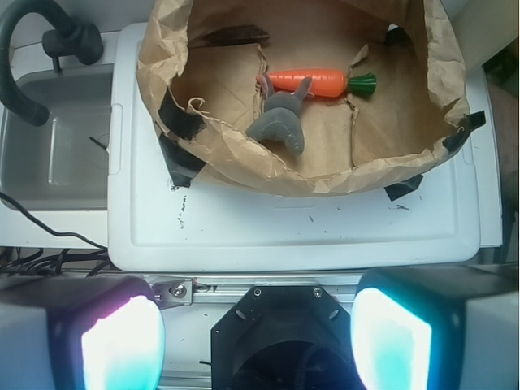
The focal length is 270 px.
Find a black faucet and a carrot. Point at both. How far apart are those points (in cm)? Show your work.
Black faucet: at (73, 38), depth: about 28.6 cm
Carrot: at (329, 81), depth: about 28.2 cm
Gap in the image plane: about 29.3 cm
Depth gap = 28.6 - 28.2 = 0.4 cm
Straight-line distance = sqrt(gap in the image plane^2 + depth gap^2) = sqrt(29.3^2 + 0.4^2) = 29.3 cm
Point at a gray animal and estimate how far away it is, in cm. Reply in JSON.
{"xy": [279, 123], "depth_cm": 24.9}
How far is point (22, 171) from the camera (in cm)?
32.3
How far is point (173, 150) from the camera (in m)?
0.206
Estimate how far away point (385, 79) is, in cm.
29.0
